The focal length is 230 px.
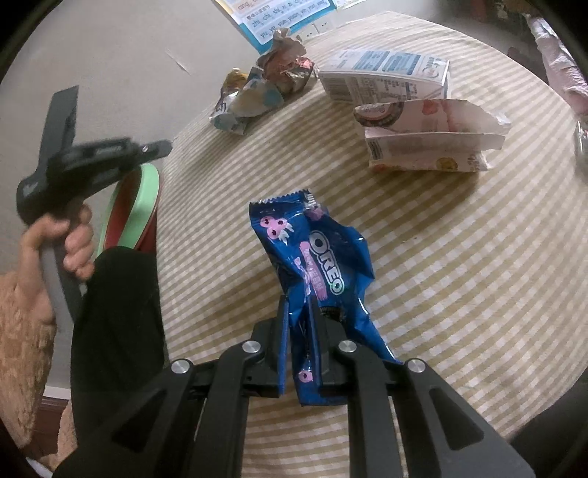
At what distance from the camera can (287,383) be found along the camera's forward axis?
128 millimetres

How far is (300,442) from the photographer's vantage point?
109 millimetres

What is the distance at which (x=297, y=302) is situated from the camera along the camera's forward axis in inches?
4.42

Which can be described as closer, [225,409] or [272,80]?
[225,409]

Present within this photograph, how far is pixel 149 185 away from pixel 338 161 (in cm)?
27.6

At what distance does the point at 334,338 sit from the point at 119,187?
50.6cm

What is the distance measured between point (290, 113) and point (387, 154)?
0.438ft

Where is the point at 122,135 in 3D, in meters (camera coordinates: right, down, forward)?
(-0.428, -0.281, 0.385)

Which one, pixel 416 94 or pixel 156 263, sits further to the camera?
pixel 156 263

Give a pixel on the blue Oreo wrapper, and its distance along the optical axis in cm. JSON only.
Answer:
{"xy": [316, 249], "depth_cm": 12.4}

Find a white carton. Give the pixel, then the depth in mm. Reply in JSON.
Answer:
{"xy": [386, 73], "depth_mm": 123}

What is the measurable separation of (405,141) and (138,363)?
0.961 ft

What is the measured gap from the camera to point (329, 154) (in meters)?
0.169

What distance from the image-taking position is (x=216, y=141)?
262mm

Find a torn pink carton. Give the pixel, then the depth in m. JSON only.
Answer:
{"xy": [430, 139], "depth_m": 0.103}

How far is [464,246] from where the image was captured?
105 millimetres

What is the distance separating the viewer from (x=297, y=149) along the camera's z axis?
18.7cm

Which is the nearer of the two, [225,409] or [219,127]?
[225,409]

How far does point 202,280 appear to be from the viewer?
190 mm

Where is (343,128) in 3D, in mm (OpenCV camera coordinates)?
(42, -102, 171)
